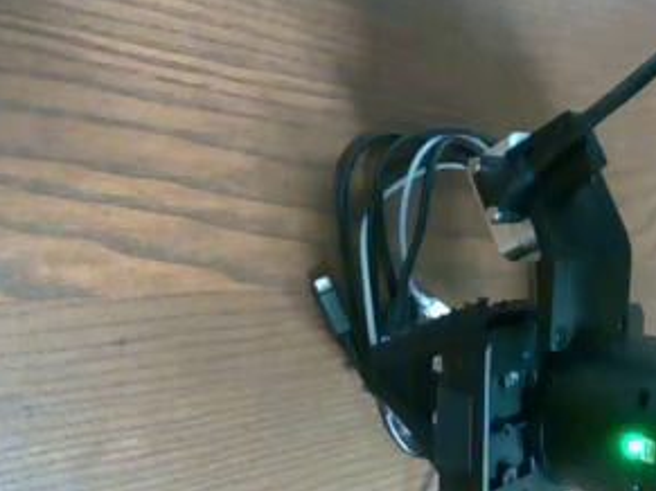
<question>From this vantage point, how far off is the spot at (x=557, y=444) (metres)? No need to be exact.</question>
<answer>0.23 metres</answer>
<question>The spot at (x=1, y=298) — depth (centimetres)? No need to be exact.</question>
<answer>24 centimetres</answer>
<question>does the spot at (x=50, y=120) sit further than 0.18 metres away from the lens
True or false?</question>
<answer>true</answer>
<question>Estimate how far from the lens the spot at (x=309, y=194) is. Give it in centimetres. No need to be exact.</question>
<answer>32 centimetres</answer>
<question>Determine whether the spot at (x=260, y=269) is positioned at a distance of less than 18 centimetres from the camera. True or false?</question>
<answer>false</answer>
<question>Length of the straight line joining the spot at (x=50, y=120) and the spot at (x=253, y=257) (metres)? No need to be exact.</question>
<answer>0.09 metres</answer>
